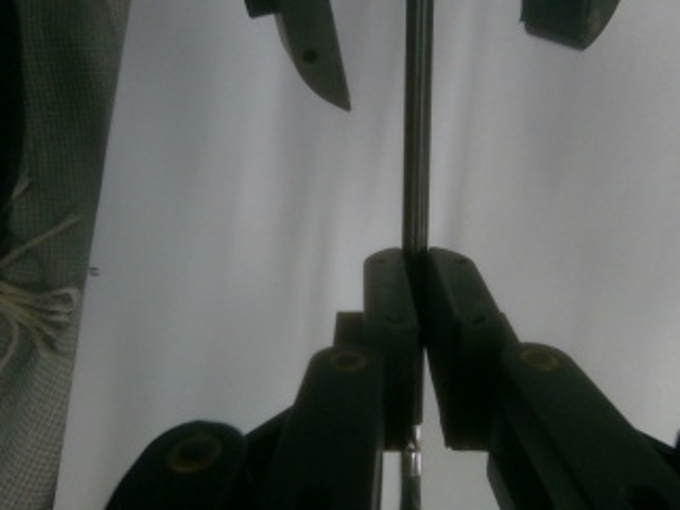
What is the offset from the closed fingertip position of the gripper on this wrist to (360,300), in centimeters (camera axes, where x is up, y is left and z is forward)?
(-1.0, 0.9, 5.9)

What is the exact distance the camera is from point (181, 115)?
0.158 metres

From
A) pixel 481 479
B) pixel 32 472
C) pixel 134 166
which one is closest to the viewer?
pixel 134 166

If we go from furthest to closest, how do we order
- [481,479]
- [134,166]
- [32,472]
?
[32,472], [481,479], [134,166]

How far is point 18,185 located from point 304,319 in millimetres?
160

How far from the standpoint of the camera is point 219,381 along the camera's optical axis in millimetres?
168

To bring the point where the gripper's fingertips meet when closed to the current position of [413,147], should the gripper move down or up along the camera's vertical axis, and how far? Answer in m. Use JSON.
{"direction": "up", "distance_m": 0.027}

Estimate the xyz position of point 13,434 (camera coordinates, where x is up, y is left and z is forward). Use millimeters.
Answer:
(-84, 151, 224)

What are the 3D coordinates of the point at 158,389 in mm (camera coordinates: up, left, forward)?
(-47, 63, 166)

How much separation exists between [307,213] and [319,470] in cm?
12.4

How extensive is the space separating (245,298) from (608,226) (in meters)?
0.145

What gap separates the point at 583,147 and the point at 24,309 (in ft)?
0.886

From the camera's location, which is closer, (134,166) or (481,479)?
(134,166)

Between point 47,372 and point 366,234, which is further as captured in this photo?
point 47,372

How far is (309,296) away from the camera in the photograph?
168mm

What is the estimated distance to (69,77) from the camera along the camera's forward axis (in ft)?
0.768

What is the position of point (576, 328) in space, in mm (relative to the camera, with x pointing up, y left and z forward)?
(-30, -97, 182)

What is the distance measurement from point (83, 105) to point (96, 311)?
0.128 metres

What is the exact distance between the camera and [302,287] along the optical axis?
0.168 meters

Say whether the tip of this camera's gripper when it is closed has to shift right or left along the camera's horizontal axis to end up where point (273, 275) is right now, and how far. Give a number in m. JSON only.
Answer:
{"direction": "left", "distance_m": 0.040}

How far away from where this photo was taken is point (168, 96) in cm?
15.7

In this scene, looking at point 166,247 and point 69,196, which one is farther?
point 69,196

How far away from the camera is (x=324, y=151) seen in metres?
0.164

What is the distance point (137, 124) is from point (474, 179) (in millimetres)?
120

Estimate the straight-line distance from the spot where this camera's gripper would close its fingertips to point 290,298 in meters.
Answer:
0.066

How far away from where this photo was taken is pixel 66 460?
16.5 centimetres

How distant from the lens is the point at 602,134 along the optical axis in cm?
17.5
